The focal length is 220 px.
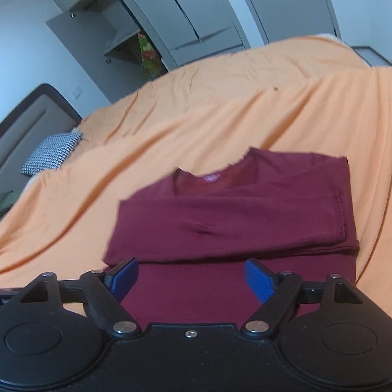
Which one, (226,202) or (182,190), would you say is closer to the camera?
(226,202)

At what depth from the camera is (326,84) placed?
42.3cm

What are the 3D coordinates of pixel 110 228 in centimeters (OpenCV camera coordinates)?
(-19.3, 7.1, 48.6)

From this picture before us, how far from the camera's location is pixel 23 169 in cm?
135.2

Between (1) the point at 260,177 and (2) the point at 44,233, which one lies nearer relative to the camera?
(1) the point at 260,177

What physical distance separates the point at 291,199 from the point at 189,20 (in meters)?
2.380

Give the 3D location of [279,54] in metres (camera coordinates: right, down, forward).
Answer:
(0.413, -0.710, 0.921)

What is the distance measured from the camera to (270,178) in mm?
363

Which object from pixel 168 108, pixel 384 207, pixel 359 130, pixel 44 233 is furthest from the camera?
pixel 168 108

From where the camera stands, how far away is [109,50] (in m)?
2.273

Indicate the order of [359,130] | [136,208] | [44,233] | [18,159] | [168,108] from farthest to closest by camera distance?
[18,159] → [168,108] → [44,233] → [136,208] → [359,130]

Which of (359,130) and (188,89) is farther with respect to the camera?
(188,89)

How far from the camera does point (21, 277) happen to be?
0.491 m

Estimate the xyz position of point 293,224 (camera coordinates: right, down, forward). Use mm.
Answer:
(130, 37, 282)

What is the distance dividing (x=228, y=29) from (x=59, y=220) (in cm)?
231.9

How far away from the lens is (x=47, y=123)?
5.182 ft

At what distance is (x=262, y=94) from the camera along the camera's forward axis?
510 millimetres

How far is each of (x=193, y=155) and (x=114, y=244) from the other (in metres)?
0.253

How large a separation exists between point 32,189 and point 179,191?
0.759m

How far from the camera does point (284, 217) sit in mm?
298

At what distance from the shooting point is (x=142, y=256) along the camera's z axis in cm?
36.9

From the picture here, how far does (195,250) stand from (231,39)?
240.7 cm

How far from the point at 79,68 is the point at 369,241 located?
2853 millimetres
